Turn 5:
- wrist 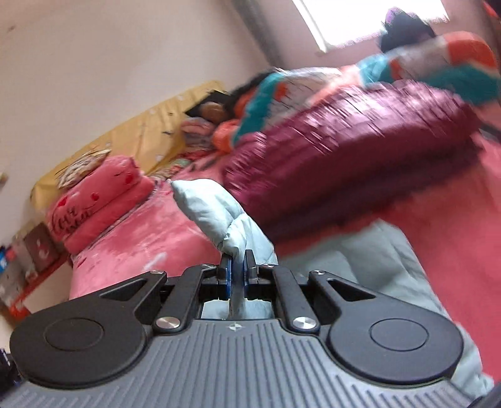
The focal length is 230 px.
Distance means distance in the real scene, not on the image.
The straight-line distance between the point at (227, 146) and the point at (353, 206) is ninety-four centimetres.
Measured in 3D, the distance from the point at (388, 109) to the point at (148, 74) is two hundred one centimetres.
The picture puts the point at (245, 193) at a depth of thirty-three centimetres.
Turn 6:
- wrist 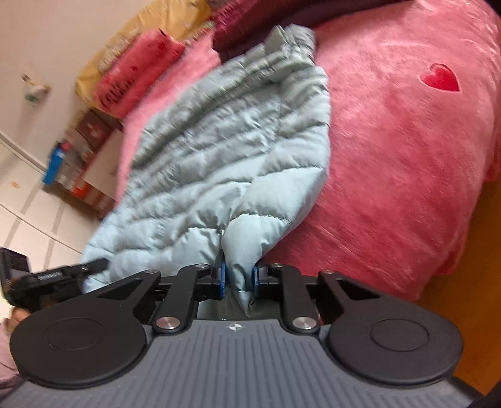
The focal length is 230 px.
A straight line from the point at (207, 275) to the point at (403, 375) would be nine centimetres long.
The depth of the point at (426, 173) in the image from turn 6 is fourteen centimetres.
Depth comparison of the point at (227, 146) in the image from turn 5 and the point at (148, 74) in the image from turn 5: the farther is the point at (148, 74) in the image from turn 5.
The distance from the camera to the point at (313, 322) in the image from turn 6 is six centimetres.
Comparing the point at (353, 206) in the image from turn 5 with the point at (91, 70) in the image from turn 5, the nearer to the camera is the point at (353, 206) in the image from turn 5.
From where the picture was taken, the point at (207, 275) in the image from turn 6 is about ten centimetres away.
